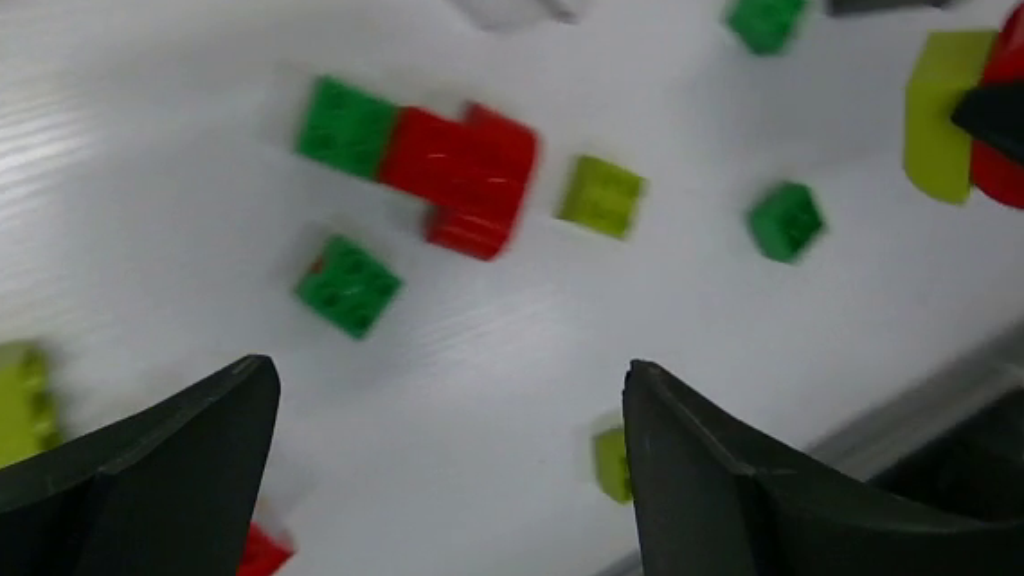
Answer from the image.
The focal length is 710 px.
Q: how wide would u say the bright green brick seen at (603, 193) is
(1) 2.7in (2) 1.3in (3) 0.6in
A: (2)
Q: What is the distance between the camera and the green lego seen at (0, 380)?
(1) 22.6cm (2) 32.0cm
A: (1)
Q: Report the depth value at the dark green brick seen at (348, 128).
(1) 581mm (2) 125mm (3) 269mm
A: (3)
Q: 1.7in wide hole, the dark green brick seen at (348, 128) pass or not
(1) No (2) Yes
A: (2)
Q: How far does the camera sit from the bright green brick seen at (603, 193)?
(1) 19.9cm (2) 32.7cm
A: (2)
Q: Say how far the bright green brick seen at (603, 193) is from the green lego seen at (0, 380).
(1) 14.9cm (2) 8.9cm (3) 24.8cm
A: (3)
